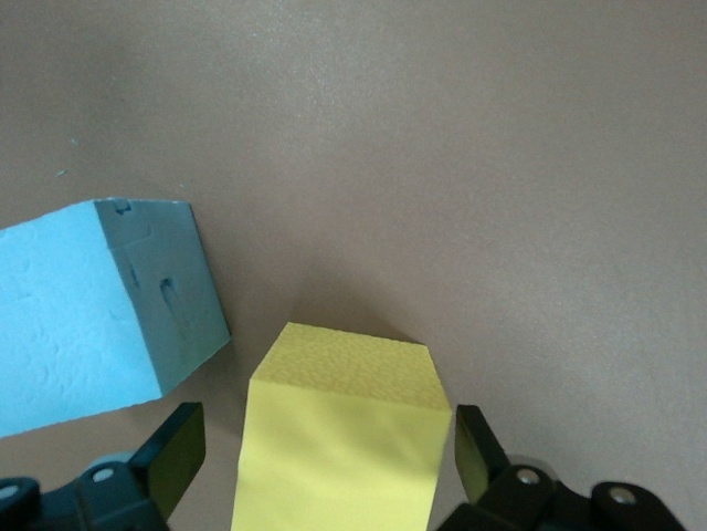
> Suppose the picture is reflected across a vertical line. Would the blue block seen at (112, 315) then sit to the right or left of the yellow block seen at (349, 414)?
right
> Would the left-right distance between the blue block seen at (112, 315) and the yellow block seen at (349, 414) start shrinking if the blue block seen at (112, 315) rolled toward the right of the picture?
yes
